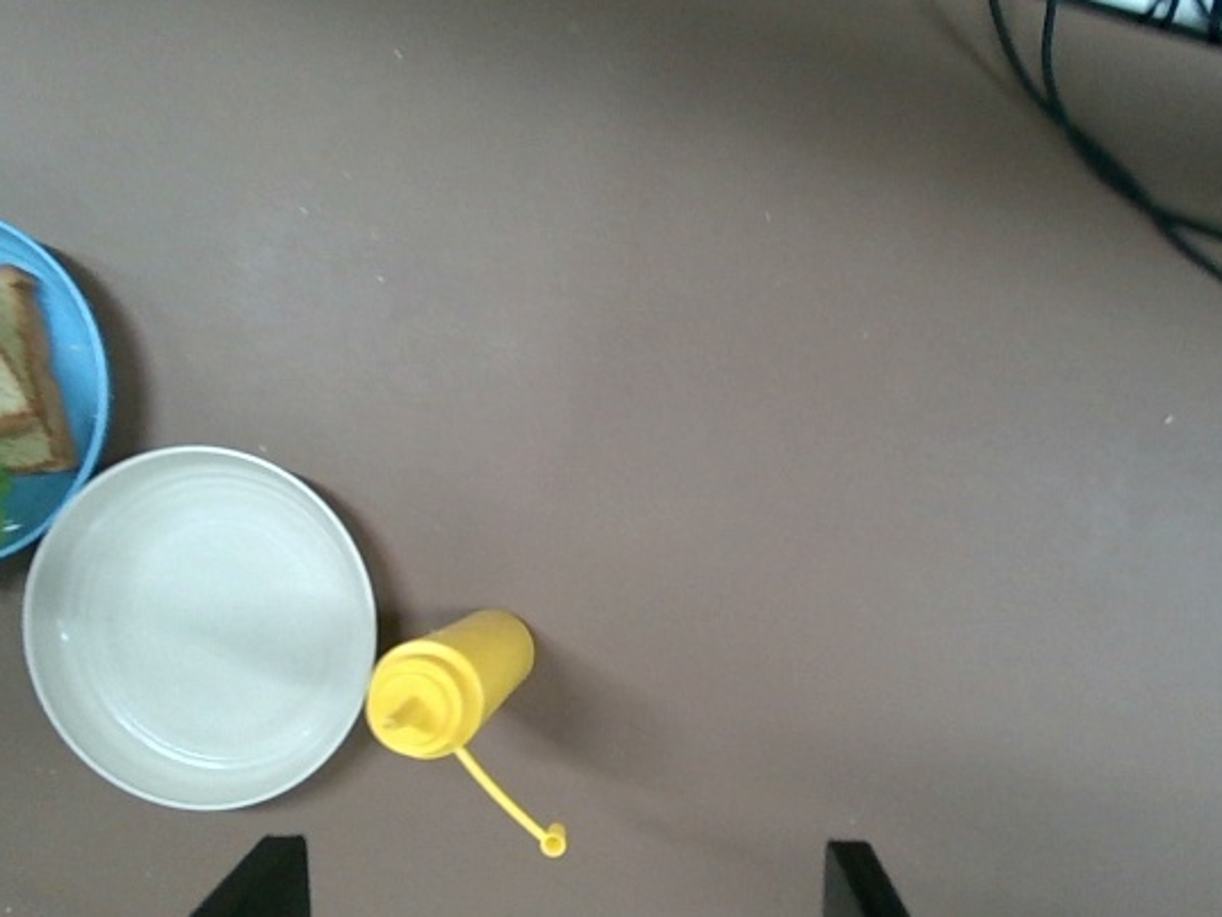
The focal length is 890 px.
Not the length, the width: how wide is the plate near [199, 594]? In centimeters, please. Tell me briefly.
It measures about 19.7cm.
Depth estimate for the plate near [199, 594], please. In centimeters, please. Tell me briefly.
Close to 49.1cm.
Give me the range from the camera to the yellow squeeze bottle near [436, 685]. In centimeters, please. Tell me briefly.
The camera is 34.3cm from the yellow squeeze bottle near [436, 685].
